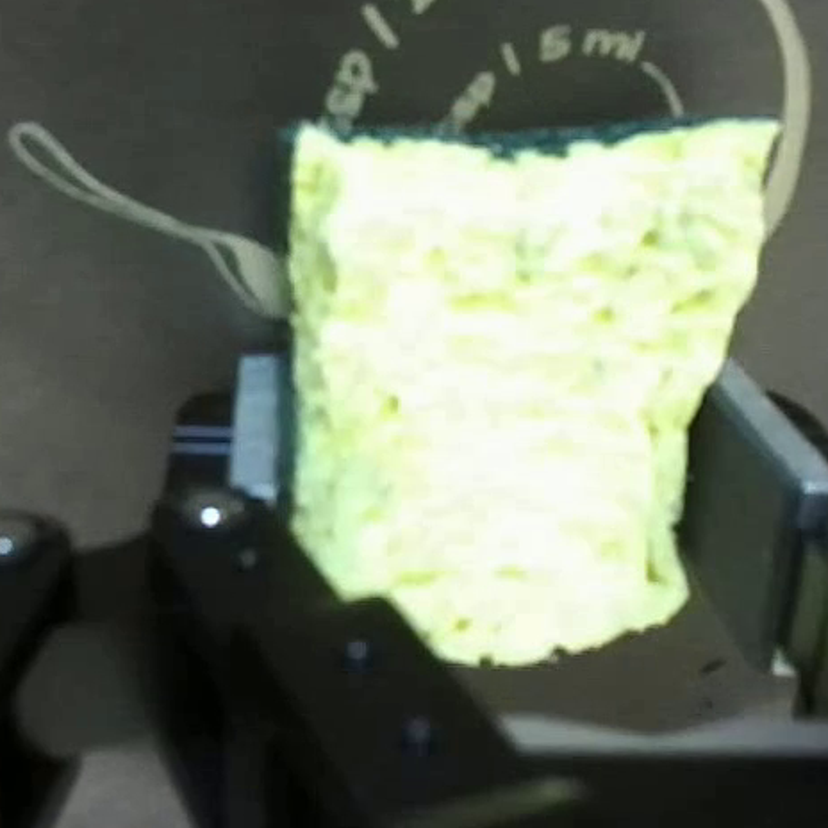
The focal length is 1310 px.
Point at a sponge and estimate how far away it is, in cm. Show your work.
Pixel: (525, 304)
Edge pixels: (296, 396), (703, 392)
Span in the image = √((703 − 296)² + (396 − 392)²) = 407 px
Real span ≈ 4.6 cm
Distance from the camera = focal length × real span ÷ span in the image = 1310 × 4.6 ÷ 407 = 14.8 cm
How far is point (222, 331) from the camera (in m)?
0.164
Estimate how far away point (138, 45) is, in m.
0.144
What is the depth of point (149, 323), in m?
0.163
